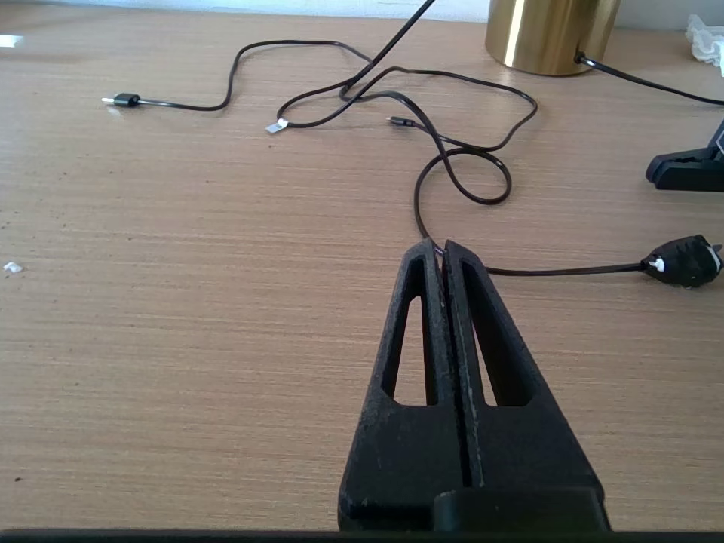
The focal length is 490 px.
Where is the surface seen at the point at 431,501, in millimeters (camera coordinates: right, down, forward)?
(9, 31, 65)

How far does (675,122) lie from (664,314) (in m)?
0.217

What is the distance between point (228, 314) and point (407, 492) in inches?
9.37

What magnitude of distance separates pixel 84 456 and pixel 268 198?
191mm

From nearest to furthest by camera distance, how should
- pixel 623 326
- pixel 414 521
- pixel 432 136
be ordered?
pixel 414 521, pixel 623 326, pixel 432 136

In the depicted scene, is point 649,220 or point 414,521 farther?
point 649,220

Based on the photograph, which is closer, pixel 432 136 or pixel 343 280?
pixel 343 280

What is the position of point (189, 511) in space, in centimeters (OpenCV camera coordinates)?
(-7.6, 10.6, 22.0)

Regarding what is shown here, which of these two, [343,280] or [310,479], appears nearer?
[310,479]

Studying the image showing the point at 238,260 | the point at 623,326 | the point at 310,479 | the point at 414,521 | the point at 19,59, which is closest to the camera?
the point at 414,521

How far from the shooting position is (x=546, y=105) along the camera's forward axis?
42.2 cm

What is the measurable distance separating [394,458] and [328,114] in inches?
15.20

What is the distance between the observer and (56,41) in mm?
514

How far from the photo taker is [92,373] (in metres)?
0.268

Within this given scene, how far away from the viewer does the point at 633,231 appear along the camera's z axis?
321 millimetres

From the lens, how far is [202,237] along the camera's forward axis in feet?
1.082

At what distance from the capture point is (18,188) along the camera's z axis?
1.206 ft

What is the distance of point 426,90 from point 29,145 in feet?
1.074

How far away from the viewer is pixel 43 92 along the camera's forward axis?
1.480 ft

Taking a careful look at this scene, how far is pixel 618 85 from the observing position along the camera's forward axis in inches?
17.38

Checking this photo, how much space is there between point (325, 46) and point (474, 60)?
15.1 cm

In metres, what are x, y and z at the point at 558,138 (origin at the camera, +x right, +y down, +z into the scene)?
(0.161, -0.110, 0.391)

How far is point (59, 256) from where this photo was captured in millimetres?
324
